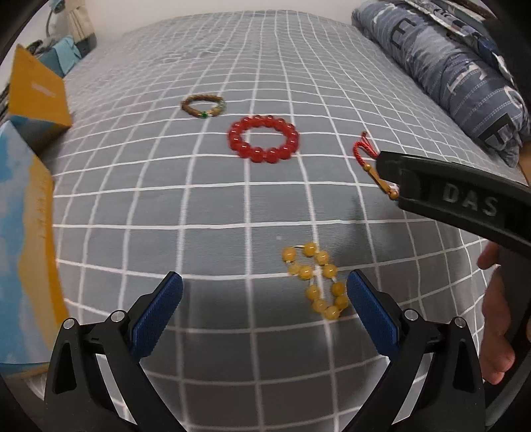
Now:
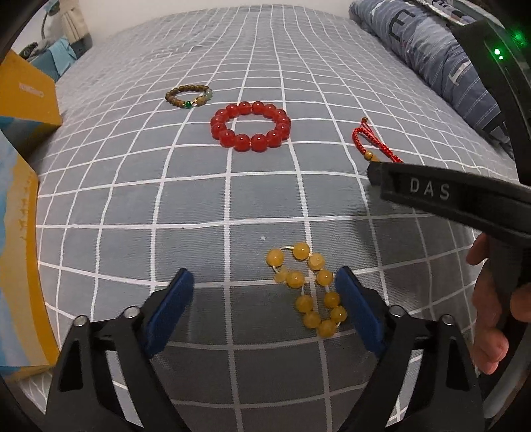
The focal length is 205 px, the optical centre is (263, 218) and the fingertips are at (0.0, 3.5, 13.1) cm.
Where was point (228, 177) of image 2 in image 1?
[246, 185]
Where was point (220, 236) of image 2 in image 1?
[242, 236]
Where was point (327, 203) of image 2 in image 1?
[331, 209]
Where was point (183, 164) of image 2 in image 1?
[205, 172]
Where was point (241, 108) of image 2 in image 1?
[254, 121]
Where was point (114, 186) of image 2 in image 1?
[139, 190]
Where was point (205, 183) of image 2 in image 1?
[226, 190]
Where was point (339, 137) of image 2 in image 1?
[341, 150]
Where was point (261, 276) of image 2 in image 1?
[277, 270]
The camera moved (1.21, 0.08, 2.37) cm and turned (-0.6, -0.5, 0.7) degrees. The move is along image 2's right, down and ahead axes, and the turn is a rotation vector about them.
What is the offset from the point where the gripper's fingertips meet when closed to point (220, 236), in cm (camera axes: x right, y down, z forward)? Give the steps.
In image 1: (242, 236)
Lens distortion: small
Corrected for the turn = (242, 236) rotated by (0.6, 0.5, -0.7) degrees = (244, 234)
Disparity in x = 244 - 220 = 24 px
Pixels from centre = 244 - 263 = -19 px
Depth = (focal length * move right - pixels from centre * move ahead) / disparity = (205 * 1.21 - (-19) * 2.37) / 24 = (248.05 - (-45.03)) / 24 = 293.08 / 24 = 12.2 cm
Right of the camera = (x - centre x) * depth / focal length = (220 - 263) * 12.2 / 205 = -2.6 cm
Down from the camera = (y - centre y) * depth / focal length = (236 - 218) * 12.2 / 205 = 1.1 cm
From the fingertips = (right, down, depth) - fingertips = (-2.6, 1.1, 12.2) - (0.0, 3.5, 13.1) = (-2.6, -2.4, -0.9) cm
Would the fingertips close on that exact spot? no
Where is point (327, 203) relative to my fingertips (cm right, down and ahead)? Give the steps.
In image 1: (331, 209)
Lens distortion: small
Corrected for the turn = (331, 209) rotated by (0.6, 0.5, -0.7) degrees = (333, 206)
Disparity in x = 333 - 327 = 6 px, too small to triangulate
Depth ≈ 13.4 cm
Right of the camera = (x - centre x) * depth / focal length = (327 - 263) * 13.4 / 205 = 4.2 cm
Down from the camera = (y - centre y) * depth / focal length = (203 - 218) * 13.4 / 205 = -1.0 cm
From the fingertips = (right, down, depth) - fingertips = (4.2, -1.0, 13.4) - (0.0, 3.5, 13.1) = (4.2, -4.5, 0.3) cm
Would the fingertips close on that exact spot? no
